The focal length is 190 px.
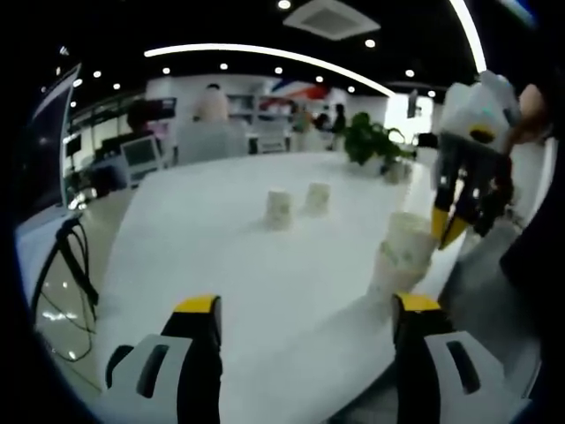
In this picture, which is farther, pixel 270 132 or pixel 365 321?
pixel 270 132

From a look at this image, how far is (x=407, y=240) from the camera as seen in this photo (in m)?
0.173

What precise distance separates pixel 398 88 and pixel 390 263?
6.196 metres

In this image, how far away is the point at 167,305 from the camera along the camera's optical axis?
0.203m

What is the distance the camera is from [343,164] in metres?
1.099

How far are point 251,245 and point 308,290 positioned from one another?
0.150m

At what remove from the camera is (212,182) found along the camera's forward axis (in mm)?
666

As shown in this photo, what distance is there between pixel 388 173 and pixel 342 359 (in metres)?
0.864

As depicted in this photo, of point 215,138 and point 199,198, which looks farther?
point 215,138

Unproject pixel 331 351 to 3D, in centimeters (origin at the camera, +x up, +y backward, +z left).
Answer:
(-15.9, -18.1, -3.5)

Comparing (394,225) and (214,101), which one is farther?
(214,101)

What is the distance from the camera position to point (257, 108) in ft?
14.629

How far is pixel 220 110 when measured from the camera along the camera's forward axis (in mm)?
2028

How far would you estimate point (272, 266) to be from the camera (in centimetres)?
30.9

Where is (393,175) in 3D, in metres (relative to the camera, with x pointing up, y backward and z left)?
(0.205, -0.831, -0.447)

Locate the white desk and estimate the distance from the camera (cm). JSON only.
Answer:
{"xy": [238, 256], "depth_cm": 32.3}

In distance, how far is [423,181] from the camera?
100.8 cm

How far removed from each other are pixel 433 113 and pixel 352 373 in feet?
19.111
